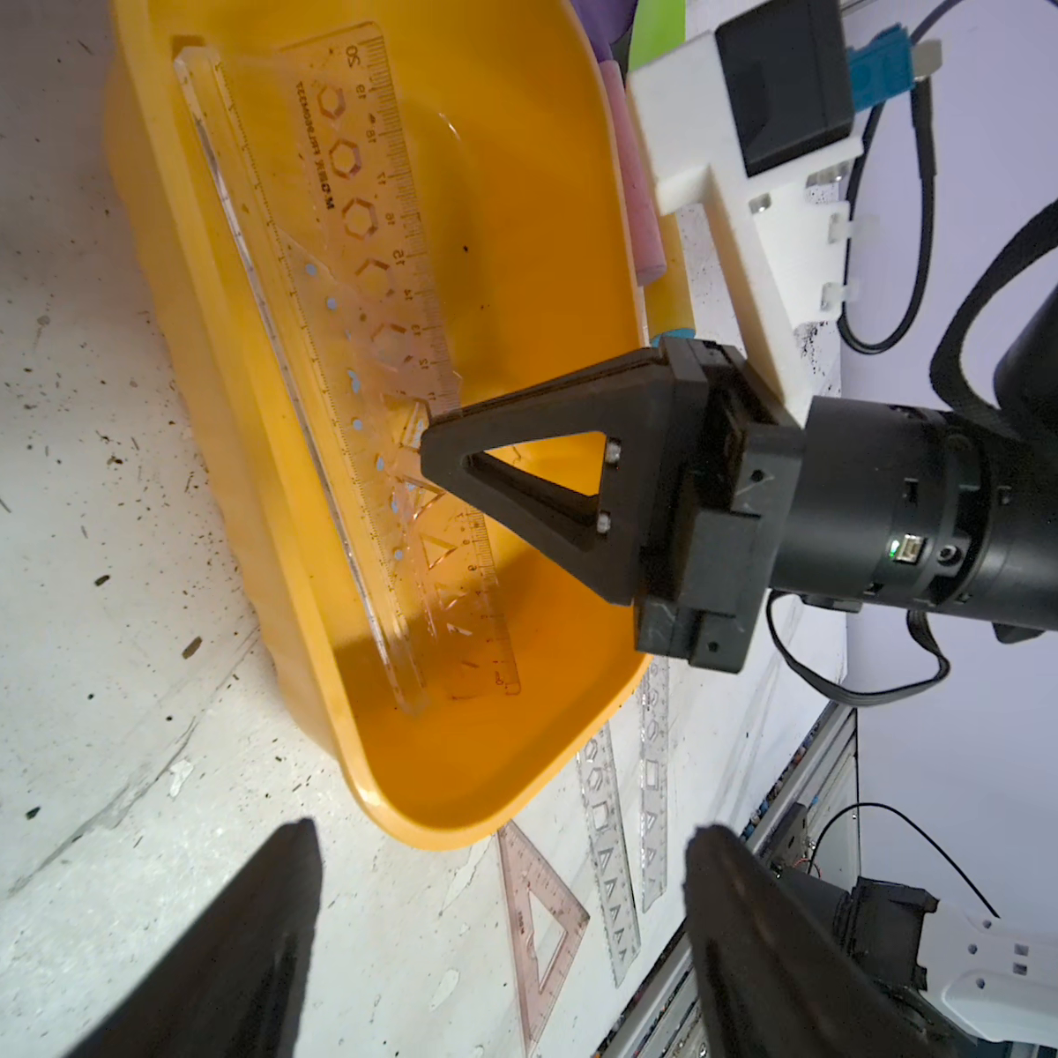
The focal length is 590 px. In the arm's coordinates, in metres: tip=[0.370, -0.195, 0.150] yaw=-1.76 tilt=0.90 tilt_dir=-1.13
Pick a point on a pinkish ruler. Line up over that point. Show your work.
Pinkish ruler: at (377, 275)
Going straight down, the gripper lands at: (210, 696)
Error right in the image ≈ 0.047 m
Error up in the image ≈ 0.133 m
Image right, in the arm's axes = (cos(yaw), sin(yaw)) = (cos(-1.76), sin(-1.76)) = (-0.188, -0.982)
Image up, in the arm's axes = (-sin(yaw), cos(yaw)) = (0.982, -0.188)
Move = error right · image right + error up · image up = 0.047 · (-0.188, -0.982) + 0.133 · (0.982, -0.188) = (0.122, -0.071) m
Goal = tip + move = (0.370, -0.195) + (0.122, -0.071) = (0.492, -0.266) m
Distance to move = √(0.122² + (-0.071)²) = 0.141 m
Already lined up (within 0.02 m)? 0.141 ≥ 0.02, so no
